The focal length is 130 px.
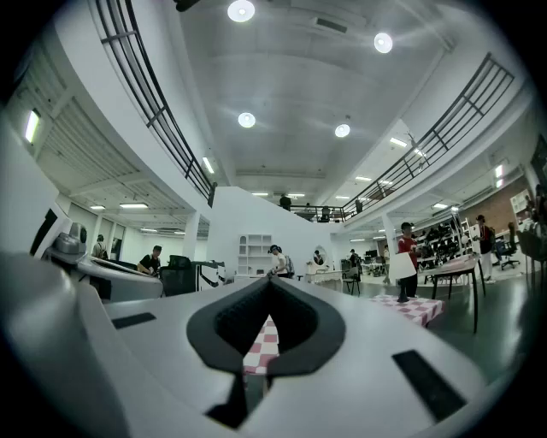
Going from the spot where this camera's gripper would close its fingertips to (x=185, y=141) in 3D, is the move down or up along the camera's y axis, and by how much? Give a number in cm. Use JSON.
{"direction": "up", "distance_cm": 186.9}

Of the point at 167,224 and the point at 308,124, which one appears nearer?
the point at 308,124

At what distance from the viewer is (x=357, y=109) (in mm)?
3310

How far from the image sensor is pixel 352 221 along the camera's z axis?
5.118 metres

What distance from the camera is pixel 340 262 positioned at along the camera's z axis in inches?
237.17

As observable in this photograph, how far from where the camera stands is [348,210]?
20.728 ft

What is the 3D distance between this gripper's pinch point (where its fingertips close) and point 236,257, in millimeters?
3794

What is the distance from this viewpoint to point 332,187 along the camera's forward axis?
7041mm

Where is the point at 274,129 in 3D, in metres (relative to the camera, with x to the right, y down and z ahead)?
(0.168, -3.319, 4.482)

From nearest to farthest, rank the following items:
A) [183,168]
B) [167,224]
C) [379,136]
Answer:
[183,168], [379,136], [167,224]

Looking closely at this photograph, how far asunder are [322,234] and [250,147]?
4.617 metres

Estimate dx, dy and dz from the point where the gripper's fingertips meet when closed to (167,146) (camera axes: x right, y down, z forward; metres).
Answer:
(-2.053, -1.432, 1.910)

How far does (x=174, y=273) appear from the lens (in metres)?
1.264

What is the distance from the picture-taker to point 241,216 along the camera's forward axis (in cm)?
405.2

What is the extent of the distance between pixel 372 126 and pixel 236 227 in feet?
19.685

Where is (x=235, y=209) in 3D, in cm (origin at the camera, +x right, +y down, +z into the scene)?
(-114.3, -19.9, 413.6)

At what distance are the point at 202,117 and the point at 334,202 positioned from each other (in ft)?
29.200

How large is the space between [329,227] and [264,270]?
3915 mm

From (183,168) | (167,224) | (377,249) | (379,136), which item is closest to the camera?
(183,168)

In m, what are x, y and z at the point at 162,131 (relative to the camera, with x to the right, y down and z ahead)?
(-2.126, -1.660, 1.839)

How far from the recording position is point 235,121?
13.055 ft

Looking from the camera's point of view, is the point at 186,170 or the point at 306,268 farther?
the point at 306,268

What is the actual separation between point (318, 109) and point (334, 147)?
2.064m

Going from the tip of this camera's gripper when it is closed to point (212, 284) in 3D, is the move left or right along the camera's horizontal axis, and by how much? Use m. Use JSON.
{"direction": "left", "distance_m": 1.167}

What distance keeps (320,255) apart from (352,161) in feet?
14.435

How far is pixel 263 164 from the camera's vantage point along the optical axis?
643.9 cm
